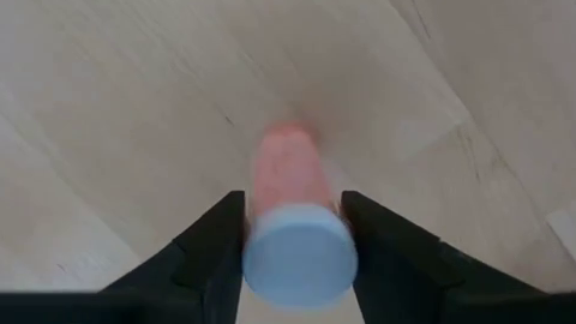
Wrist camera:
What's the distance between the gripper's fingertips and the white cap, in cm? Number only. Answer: 3.0
